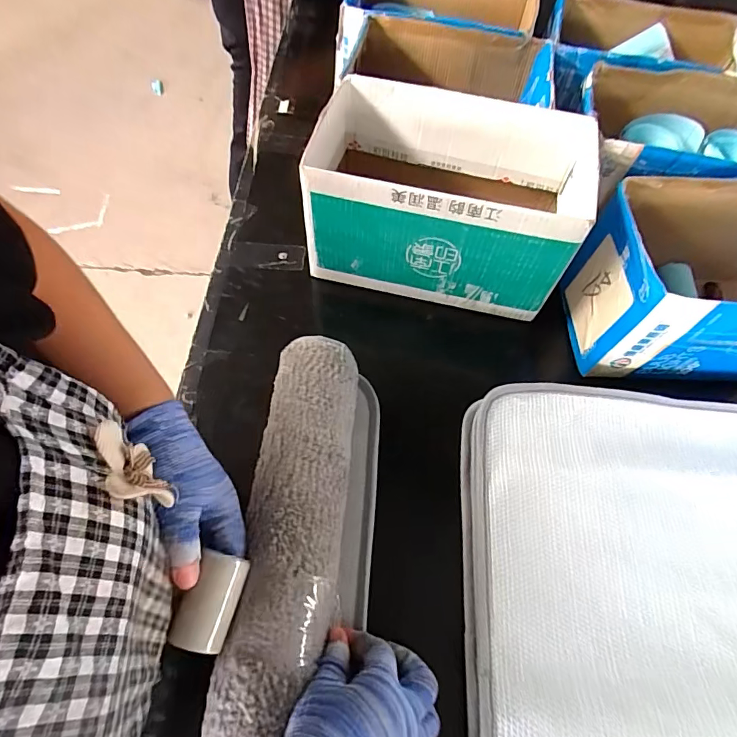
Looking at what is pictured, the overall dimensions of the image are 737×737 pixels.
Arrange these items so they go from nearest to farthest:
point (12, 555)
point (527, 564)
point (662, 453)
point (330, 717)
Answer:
point (12, 555), point (330, 717), point (527, 564), point (662, 453)

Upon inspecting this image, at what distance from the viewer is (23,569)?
6.46 inches

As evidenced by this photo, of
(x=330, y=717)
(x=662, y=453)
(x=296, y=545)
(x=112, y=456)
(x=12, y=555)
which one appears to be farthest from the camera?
(x=662, y=453)

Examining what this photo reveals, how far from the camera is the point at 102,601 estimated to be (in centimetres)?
19.4

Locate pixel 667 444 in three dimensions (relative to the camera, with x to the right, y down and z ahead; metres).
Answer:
(0.309, 0.079, 0.454)

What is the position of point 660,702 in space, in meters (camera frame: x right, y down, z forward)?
(0.231, 0.264, 0.347)

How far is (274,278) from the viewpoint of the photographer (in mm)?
582

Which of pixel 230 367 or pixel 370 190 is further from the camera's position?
pixel 230 367

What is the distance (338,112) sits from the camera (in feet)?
1.666

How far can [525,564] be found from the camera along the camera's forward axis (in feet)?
1.319

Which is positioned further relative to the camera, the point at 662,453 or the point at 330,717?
the point at 662,453

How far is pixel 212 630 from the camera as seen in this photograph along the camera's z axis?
31.7 cm

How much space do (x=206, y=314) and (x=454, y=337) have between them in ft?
1.074

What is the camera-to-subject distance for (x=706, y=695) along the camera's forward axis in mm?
349

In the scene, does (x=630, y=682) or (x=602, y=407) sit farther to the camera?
(x=602, y=407)

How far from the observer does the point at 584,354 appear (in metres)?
0.519

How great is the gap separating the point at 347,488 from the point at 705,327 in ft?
1.216

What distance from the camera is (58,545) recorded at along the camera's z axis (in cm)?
17.8

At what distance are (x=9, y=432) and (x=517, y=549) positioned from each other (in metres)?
0.392

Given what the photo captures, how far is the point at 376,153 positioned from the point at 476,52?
0.210 meters

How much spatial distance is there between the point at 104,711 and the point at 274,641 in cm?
15.0

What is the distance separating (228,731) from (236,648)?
0.156 ft

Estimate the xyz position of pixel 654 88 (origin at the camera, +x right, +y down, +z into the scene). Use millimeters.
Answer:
(377, -368, 578)
